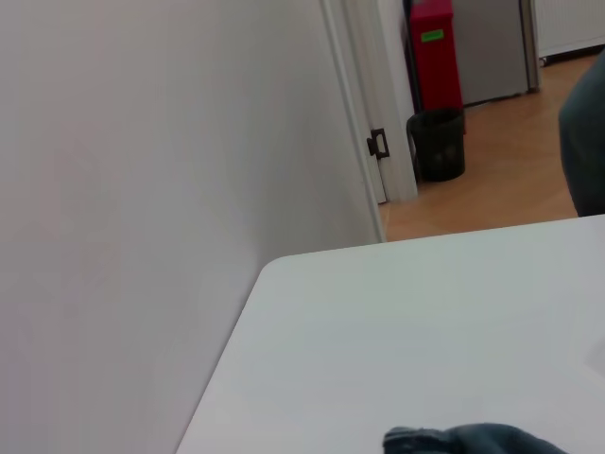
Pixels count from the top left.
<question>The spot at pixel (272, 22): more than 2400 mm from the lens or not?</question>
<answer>no</answer>
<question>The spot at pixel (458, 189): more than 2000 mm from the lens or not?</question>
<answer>yes</answer>
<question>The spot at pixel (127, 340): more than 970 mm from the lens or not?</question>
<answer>no</answer>
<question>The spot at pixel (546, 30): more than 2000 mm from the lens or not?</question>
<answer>yes</answer>
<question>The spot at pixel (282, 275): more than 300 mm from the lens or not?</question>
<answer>yes</answer>
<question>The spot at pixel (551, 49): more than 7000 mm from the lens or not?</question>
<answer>no</answer>
